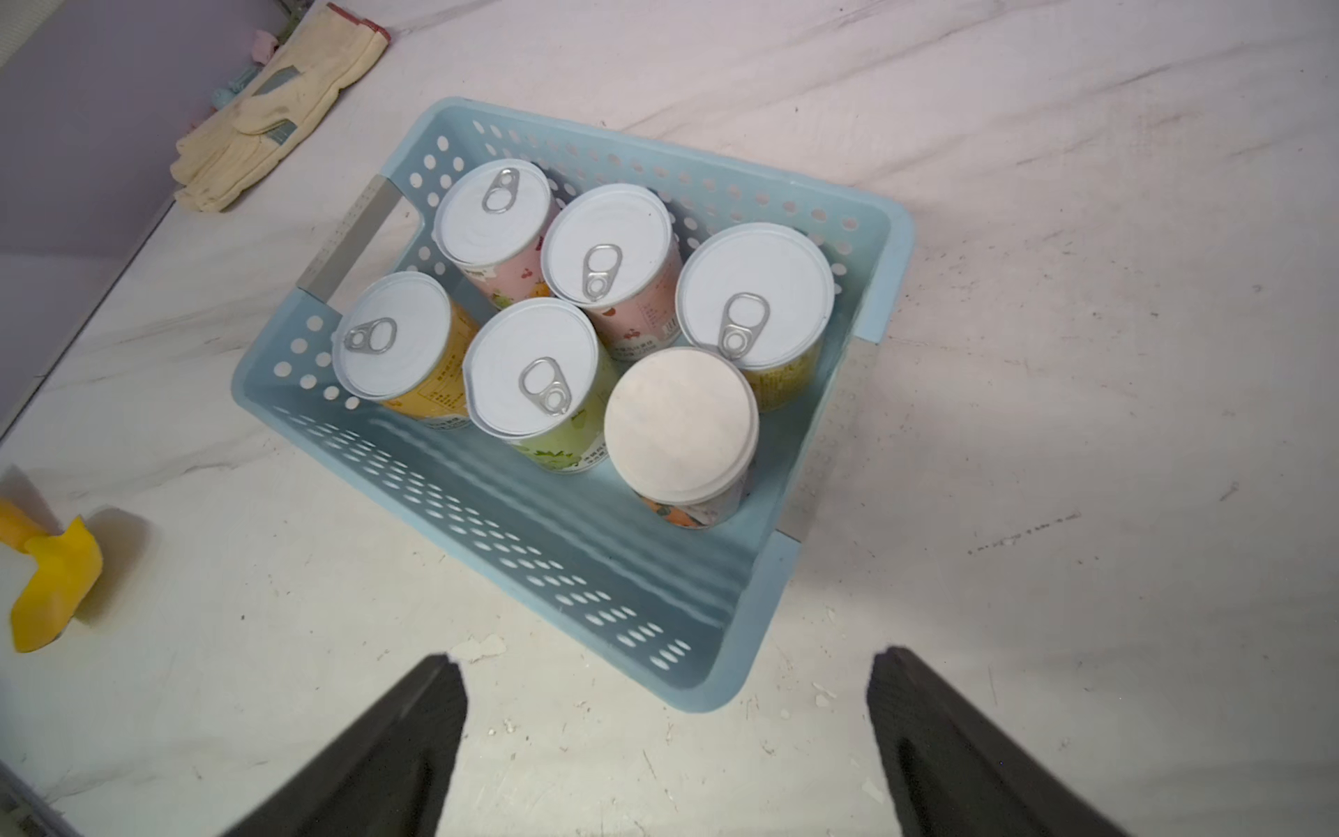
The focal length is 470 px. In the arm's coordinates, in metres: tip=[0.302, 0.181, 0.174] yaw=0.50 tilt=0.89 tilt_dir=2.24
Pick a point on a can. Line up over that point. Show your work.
Can: at (611, 259)
Spot straight below the gripper: (708, 656)
Gap right in the image ≈ -0.048 m
Gap up in the image ≈ 0.179 m
Image right, in the arm's axes = (cos(yaw), sin(yaw)) = (cos(0.50), sin(0.50)) = (0.878, 0.479)
Image up, in the arm's axes = (-sin(yaw), cos(yaw)) = (-0.479, 0.878)
Move = gap right * image right + gap up * image up = -0.048 * (0.878, 0.479) + 0.179 * (-0.479, 0.878) = (-0.128, 0.134) m
Goal = tip + move = (0.302, 0.181) + (-0.128, 0.134) = (0.174, 0.315) m
Distance to move = sqrt((-0.128)^2 + 0.134^2) = 0.185 m
Lined up already (within 0.02 m)? 0.185 >= 0.02, so no
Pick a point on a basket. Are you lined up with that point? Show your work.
Basket: at (667, 597)
Spot straight below the gripper: (708, 656)
Gap right in the image ≈ -0.031 m
Gap up in the image ≈ 0.023 m
Image right, in the arm's axes = (cos(yaw), sin(yaw)) = (cos(0.50), sin(0.50)) = (0.878, 0.479)
Image up, in the arm's axes = (-sin(yaw), cos(yaw)) = (-0.479, 0.878)
Move = gap right * image right + gap up * image up = -0.031 * (0.878, 0.479) + 0.023 * (-0.479, 0.878) = (-0.038, 0.005) m
Goal = tip + move = (0.302, 0.181) + (-0.038, 0.005) = (0.264, 0.186) m
Distance to move = sqrt((-0.038)^2 + 0.005^2) = 0.038 m
Lined up (within 0.02 m)? 0.038 >= 0.02, so no
